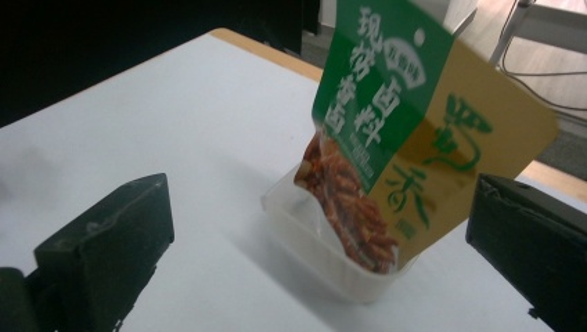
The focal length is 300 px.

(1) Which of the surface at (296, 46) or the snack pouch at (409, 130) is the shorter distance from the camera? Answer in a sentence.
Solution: Looking at the surface at (296, 46) and the snack pouch at (409, 130), the camera sits closer to the snack pouch at (409, 130).
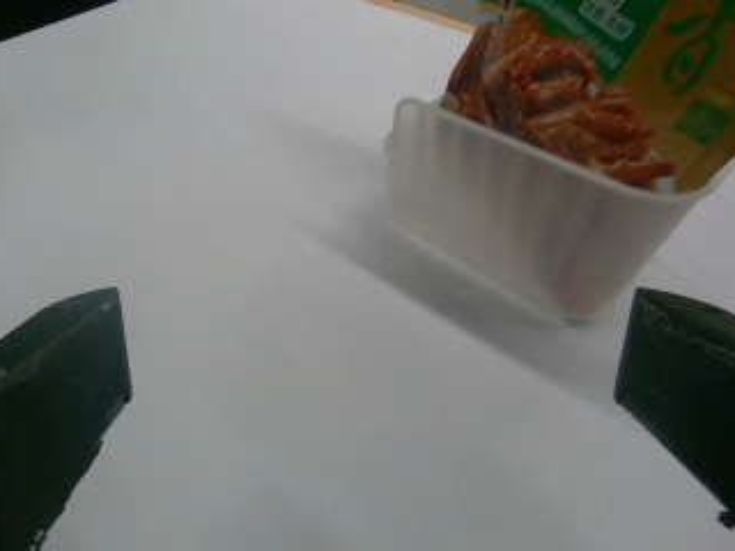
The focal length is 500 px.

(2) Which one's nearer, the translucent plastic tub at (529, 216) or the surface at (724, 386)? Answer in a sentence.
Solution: Looking at the translucent plastic tub at (529, 216) and the surface at (724, 386), what sits nearer the lens is the surface at (724, 386).
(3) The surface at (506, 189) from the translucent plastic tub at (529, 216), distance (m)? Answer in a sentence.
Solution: The surface at (506, 189) and the translucent plastic tub at (529, 216) are 0.016 m apart.
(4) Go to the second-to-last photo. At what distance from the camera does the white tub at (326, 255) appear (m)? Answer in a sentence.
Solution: The white tub at (326, 255) lies at roughly 0.259 m from the camera.
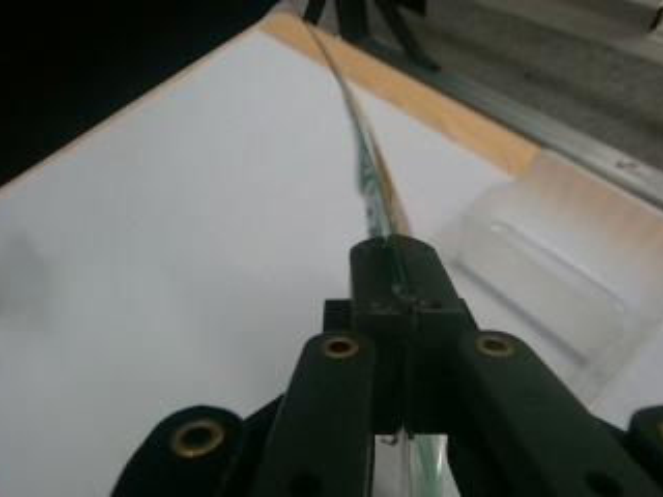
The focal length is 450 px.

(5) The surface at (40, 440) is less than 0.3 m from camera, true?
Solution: No.
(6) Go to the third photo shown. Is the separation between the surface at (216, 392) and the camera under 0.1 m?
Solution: No.
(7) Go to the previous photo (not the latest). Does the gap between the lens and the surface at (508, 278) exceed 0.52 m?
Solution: No.
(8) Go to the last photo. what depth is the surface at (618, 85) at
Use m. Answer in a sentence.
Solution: The camera is separated from the surface at (618, 85) by 1.266 m.
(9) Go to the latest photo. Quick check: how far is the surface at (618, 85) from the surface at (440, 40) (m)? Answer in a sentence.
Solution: The surface at (440, 40) lies at a distance from the surface at (618, 85) of about 0.575 m.
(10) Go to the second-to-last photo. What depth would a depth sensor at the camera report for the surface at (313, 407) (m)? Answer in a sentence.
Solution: The camera's distance to the surface at (313, 407) comes out to 0.228 m.
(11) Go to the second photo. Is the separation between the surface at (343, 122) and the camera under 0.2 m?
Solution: No.
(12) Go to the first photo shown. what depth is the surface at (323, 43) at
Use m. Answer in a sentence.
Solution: The range from the camera to the surface at (323, 43) is 1.887 m.
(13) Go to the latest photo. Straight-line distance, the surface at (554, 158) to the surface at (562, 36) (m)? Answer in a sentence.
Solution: The direct distance between the surface at (554, 158) and the surface at (562, 36) works out to 1.395 m.
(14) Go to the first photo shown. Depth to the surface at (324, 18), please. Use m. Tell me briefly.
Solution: The depth of the surface at (324, 18) is 1.861 m.
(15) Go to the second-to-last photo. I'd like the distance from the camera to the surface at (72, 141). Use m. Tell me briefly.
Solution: The depth of the surface at (72, 141) is 0.353 m.
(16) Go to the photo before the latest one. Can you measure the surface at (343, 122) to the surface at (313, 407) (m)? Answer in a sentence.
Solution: The vector from the surface at (343, 122) to the surface at (313, 407) has a length of 0.231 m.
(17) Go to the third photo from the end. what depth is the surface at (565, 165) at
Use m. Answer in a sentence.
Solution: From the lens, the surface at (565, 165) is about 1.189 m away.
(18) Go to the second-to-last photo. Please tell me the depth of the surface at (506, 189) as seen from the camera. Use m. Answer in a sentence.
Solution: From where the picture was taken, the surface at (506, 189) is about 0.232 m away.
